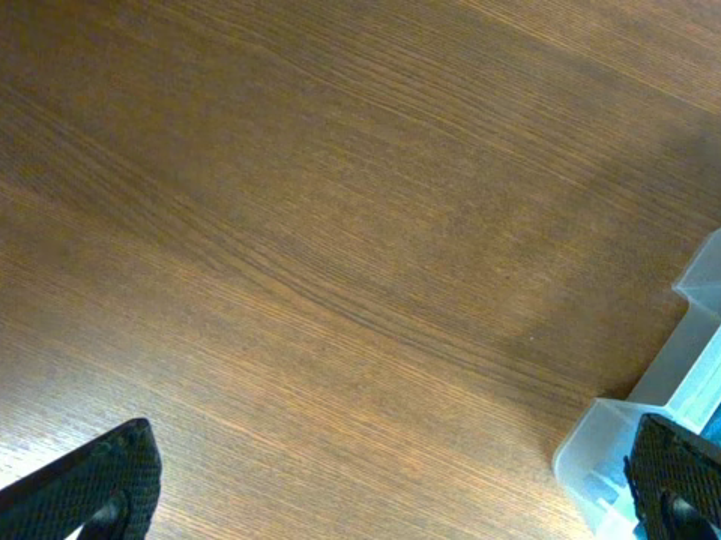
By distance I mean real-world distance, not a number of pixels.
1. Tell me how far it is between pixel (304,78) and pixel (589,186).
24.1cm.
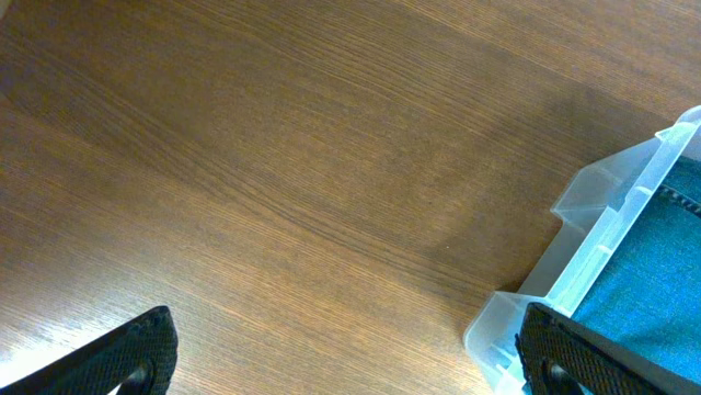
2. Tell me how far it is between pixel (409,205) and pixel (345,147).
9.1cm.
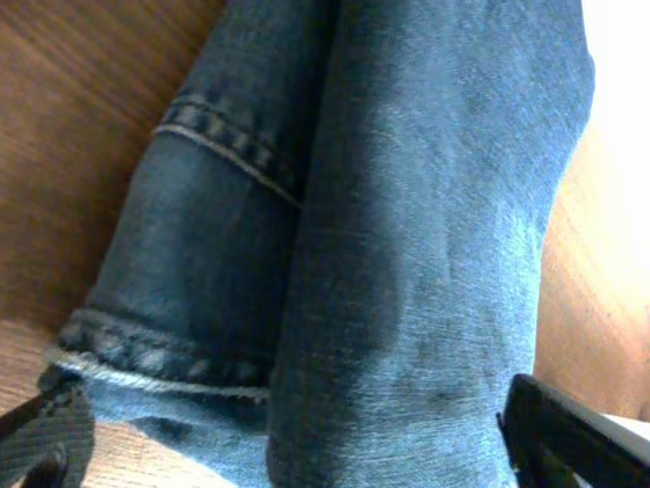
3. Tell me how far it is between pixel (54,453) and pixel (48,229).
5.6cm.
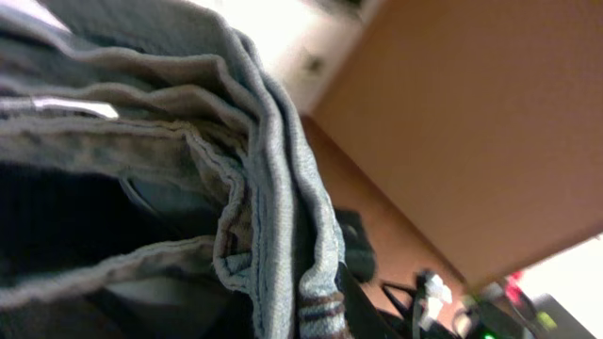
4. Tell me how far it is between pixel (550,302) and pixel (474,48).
227.5cm.
